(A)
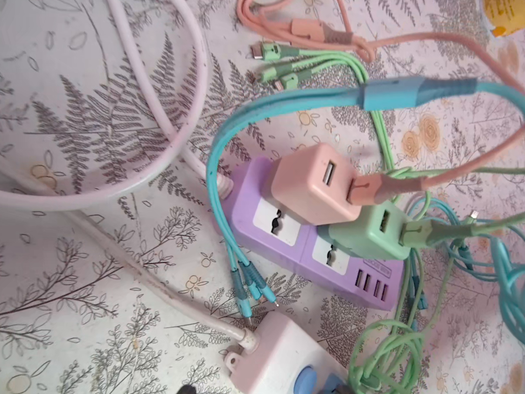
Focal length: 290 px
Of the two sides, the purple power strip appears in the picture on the right.
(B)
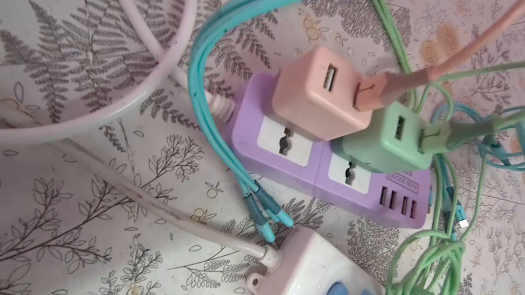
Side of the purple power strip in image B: right.
